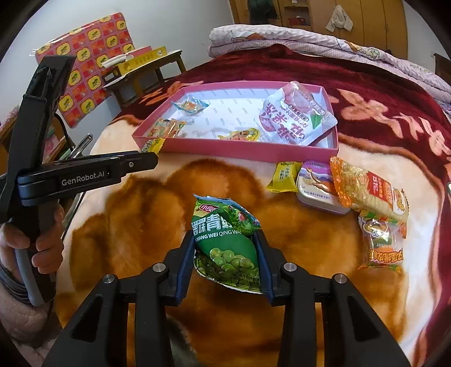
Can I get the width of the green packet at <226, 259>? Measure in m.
0.034 meters
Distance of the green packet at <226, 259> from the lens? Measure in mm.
90 millimeters
